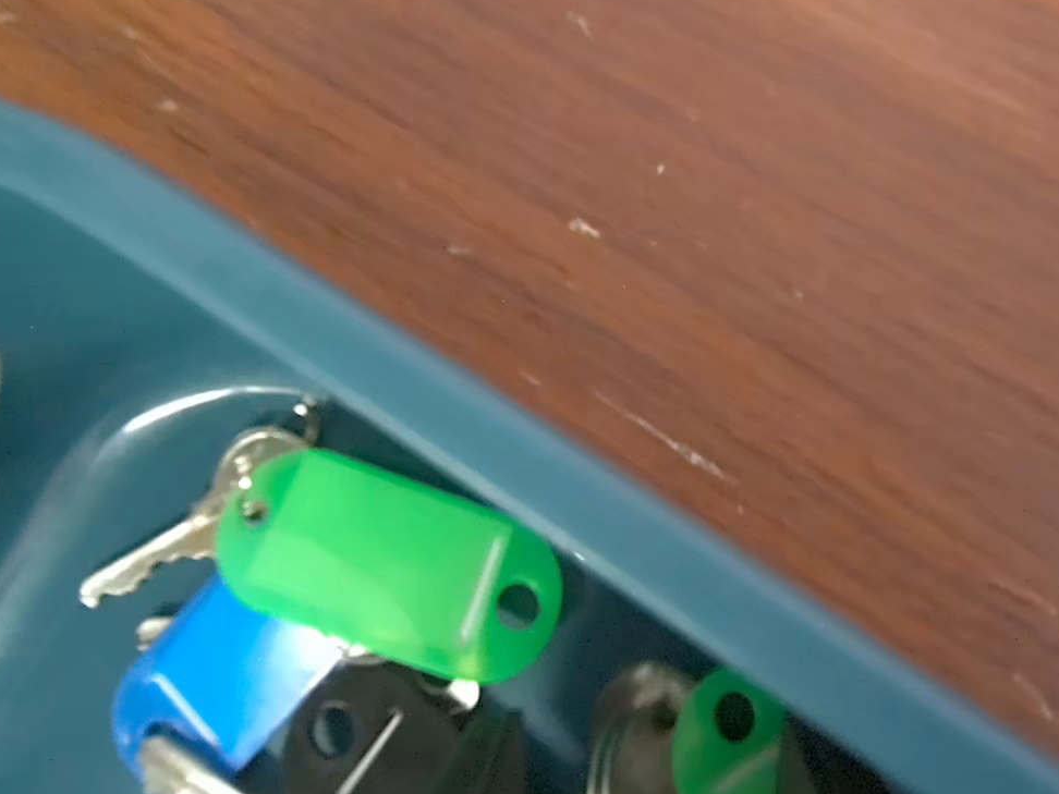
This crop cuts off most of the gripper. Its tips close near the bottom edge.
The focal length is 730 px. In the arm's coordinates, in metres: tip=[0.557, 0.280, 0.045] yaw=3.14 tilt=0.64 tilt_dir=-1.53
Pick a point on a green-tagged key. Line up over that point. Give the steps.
Green-tagged key: pixel (351, 552)
Spot straight below the gripper: (620, 727)
Error right in the image: about -0.039 m
Error up in the image: about 0.023 m
Image right, in the arm's axes = (cos(yaw), sin(yaw)) = (cos(3.14), sin(3.14)) = (-1.000, 0.002)
Image up, in the arm's axes = (-sin(yaw), cos(yaw)) = (-0.002, -1.000)
Move = error right * image right + error up * image up = -0.039 * (-1.000, 0.002) + 0.023 * (-0.002, -1.000) = (0.039, -0.023) m
New position = tip + move = (0.557, 0.280) + (0.039, -0.023) = (0.596, 0.257) m
Distance to move = sqrt(0.039^2 + (-0.023)^2) = 0.045 m
Lined up already (within 0.02 m)? 0.045 >= 0.02, so no
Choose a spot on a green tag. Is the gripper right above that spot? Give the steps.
Green tag: pixel (729, 730)
Spot straight below the gripper: (620, 727)
Error right in the image: about 0.015 m
Error up in the image: about 0.003 m
Image right, in the arm's axes = (cos(yaw), sin(yaw)) = (cos(3.14), sin(3.14)) = (-1.000, 0.002)
Image up, in the arm's axes = (-sin(yaw), cos(yaw)) = (-0.002, -1.000)
Move = error right * image right + error up * image up = 0.015 * (-1.000, 0.002) + 0.003 * (-0.002, -1.000) = (-0.015, -0.003) m
New position = tip + move = (0.557, 0.280) + (-0.015, -0.003) = (0.542, 0.277) m
Distance to move = sqrt((-0.015)^2 + (-0.003)^2) = 0.015 m
Lined up (within 0.02 m)? 0.015 < 0.02, so yes
